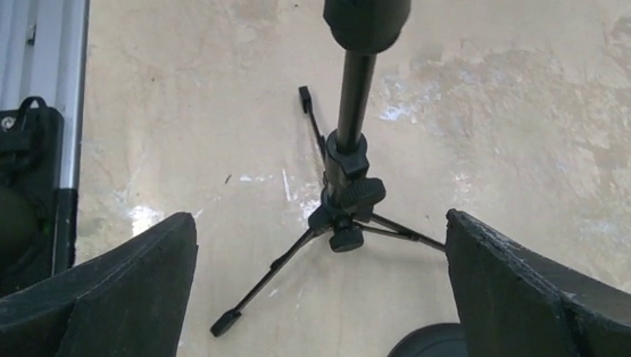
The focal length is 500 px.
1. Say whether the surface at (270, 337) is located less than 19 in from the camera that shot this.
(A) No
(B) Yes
B
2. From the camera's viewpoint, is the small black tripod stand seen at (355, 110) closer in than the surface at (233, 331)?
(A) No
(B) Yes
B
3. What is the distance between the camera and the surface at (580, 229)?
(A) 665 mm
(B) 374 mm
B
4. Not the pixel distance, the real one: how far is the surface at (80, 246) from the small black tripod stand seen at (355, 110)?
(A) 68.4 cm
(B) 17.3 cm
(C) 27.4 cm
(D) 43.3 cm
C
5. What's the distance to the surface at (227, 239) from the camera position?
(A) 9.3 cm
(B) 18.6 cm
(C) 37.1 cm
C
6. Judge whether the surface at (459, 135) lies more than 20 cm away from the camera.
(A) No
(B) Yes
B
